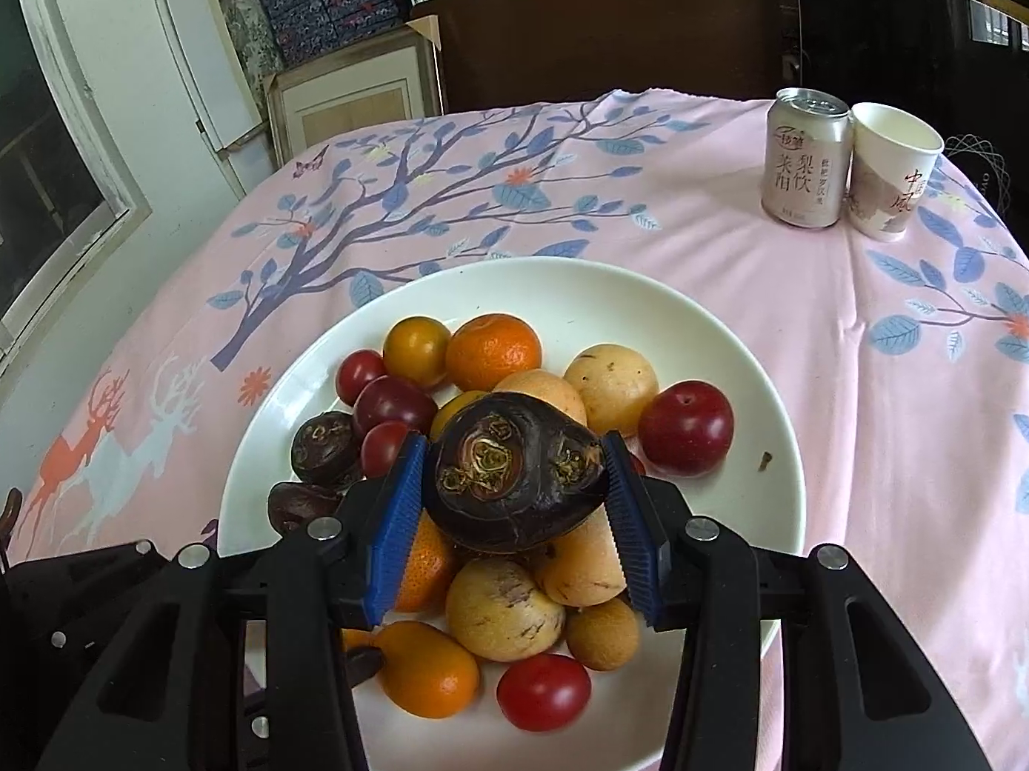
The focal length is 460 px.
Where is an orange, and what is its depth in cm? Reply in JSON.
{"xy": [490, 348], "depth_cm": 20.2}
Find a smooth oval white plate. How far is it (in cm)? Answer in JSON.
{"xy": [576, 305], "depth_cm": 23.6}
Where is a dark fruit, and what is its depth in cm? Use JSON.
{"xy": [514, 475], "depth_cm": 10.3}
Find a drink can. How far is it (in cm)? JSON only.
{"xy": [810, 138], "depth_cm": 22.9}
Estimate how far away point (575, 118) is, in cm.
45.2
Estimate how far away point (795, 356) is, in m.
0.210
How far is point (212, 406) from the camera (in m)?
0.276
